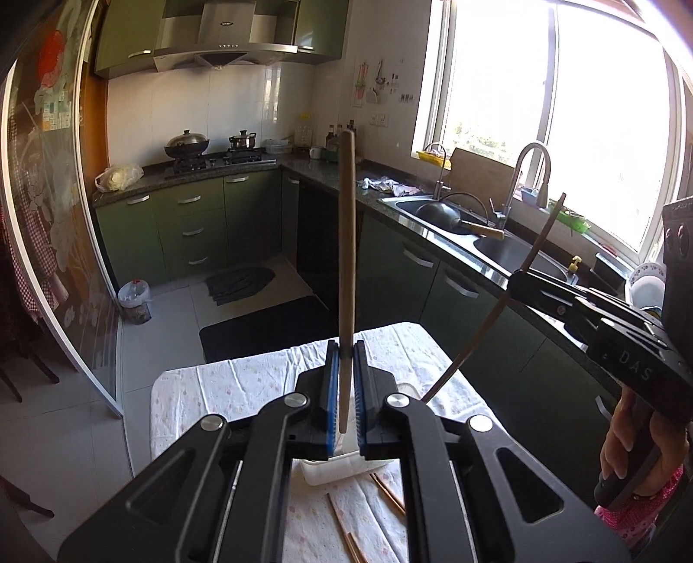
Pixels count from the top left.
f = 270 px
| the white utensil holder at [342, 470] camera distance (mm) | 254 |
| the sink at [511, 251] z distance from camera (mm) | 940 |
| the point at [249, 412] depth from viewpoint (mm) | 380 |
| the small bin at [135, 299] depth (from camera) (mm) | 1255 |
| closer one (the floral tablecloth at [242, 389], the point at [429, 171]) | floral tablecloth at [242, 389] |
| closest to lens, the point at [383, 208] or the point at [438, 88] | point at [383, 208] |
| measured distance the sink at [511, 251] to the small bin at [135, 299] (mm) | 1996 |
